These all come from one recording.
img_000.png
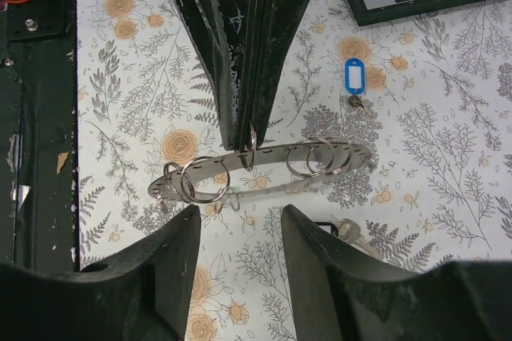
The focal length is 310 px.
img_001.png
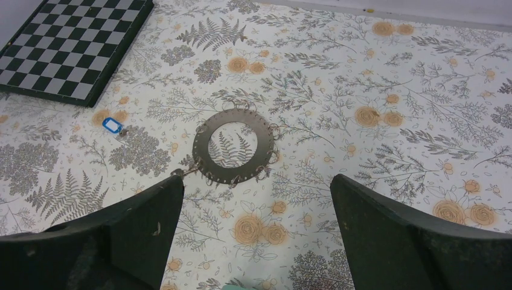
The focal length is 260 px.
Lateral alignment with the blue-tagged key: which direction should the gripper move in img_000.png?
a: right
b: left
a
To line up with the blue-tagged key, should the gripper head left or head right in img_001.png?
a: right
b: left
b
